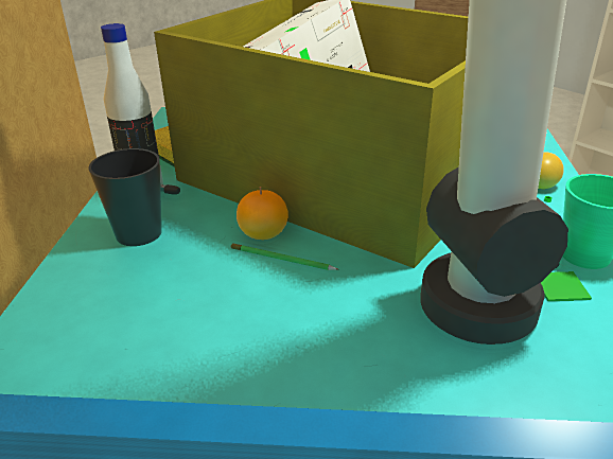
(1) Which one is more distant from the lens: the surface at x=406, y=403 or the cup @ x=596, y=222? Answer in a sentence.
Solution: Comparing the surface at x=406, y=403 with the cup @ x=596, y=222, the object at greater depth is the cup @ x=596, y=222.
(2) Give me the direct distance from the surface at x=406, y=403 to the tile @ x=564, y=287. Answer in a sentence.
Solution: The estimated distance from the tile @ x=564, y=287 to the surface at x=406, y=403 is 25.6 cm.
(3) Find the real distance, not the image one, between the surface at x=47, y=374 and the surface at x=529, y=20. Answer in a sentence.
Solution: A straight line from the surface at x=47, y=374 to the surface at x=529, y=20 would be 52.3 cm long.
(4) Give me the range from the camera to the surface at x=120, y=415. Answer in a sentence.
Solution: Seen from the camera, the surface at x=120, y=415 lies at a depth of 25.8 cm.
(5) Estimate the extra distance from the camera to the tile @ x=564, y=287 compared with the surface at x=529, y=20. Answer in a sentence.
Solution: The tile @ x=564, y=287 is farther from the camera than the surface at x=529, y=20 by 22.1 cm.
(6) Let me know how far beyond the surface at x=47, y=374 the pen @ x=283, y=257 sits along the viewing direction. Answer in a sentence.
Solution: Seen from the camera, the pen @ x=283, y=257 lies further off than the surface at x=47, y=374 by about 14.8 cm.
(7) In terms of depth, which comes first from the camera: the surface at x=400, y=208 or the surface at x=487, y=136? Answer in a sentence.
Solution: Of the surface at x=400, y=208 and the surface at x=487, y=136, the lower depth value goes to the surface at x=487, y=136.
